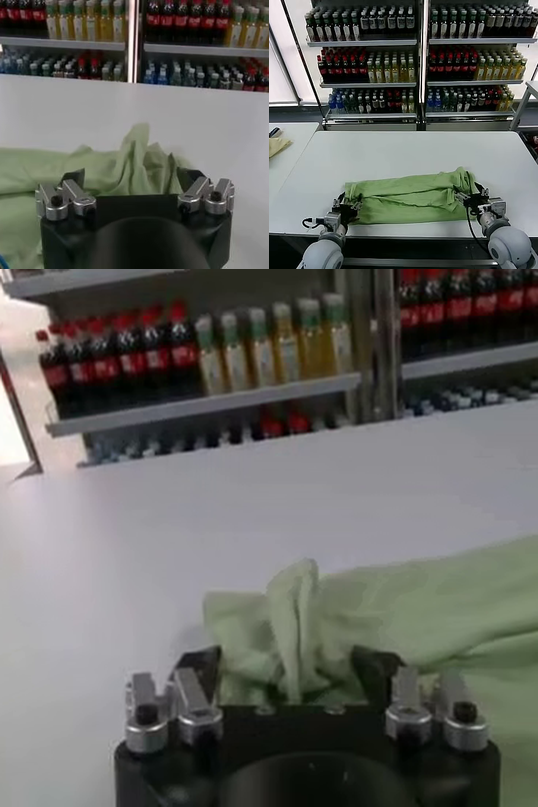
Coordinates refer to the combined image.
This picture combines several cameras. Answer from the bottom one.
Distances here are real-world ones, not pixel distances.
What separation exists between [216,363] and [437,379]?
0.723 m

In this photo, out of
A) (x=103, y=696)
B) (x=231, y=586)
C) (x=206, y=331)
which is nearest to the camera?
(x=103, y=696)

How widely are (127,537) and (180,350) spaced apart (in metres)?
0.980

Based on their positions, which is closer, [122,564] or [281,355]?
[122,564]

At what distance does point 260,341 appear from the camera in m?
1.265

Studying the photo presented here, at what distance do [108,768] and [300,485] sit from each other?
307 mm

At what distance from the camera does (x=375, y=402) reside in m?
1.261

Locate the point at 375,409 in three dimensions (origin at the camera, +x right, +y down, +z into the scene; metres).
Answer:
(0.279, -0.340, 1.270)

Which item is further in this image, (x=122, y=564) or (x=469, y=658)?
(x=122, y=564)

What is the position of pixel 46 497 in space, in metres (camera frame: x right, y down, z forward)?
(-0.244, -0.044, 0.520)

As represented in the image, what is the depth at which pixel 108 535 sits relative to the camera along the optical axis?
412 mm

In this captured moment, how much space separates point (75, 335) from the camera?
122.4 centimetres

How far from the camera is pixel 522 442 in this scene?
47.4cm

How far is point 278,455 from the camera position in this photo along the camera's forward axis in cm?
53.8

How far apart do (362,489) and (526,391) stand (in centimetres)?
127.5

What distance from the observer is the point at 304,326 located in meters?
1.277

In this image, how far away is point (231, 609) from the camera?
10.73 inches

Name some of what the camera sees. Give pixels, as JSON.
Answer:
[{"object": "shirt", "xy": [495, 635]}]
